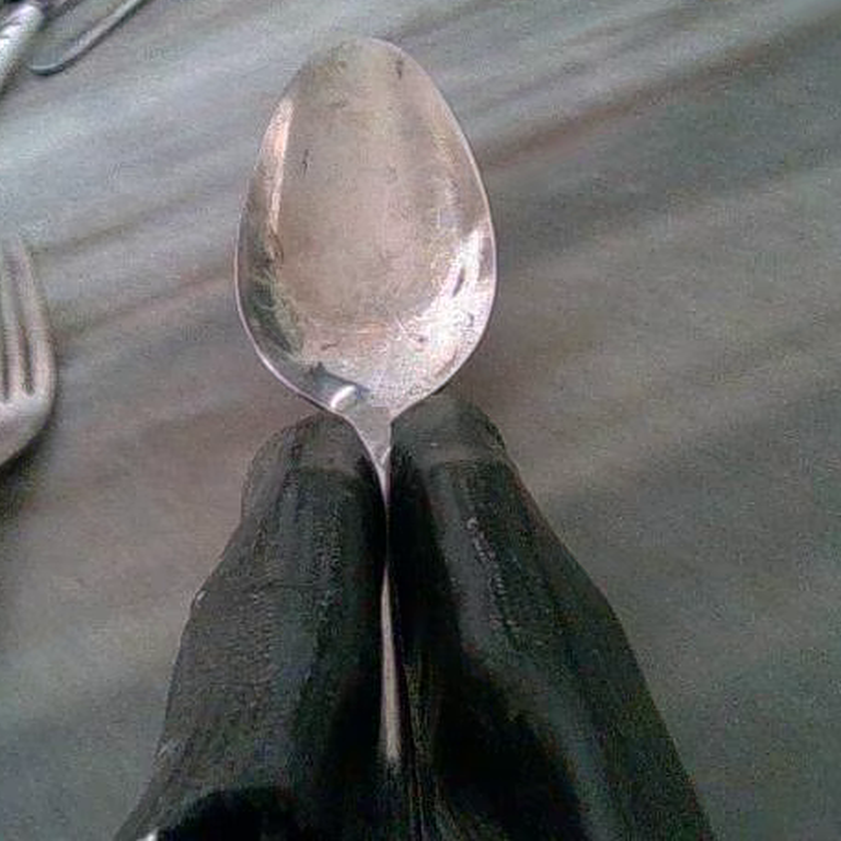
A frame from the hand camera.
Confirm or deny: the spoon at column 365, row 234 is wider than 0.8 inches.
Yes

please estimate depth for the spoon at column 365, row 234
11.6 centimetres

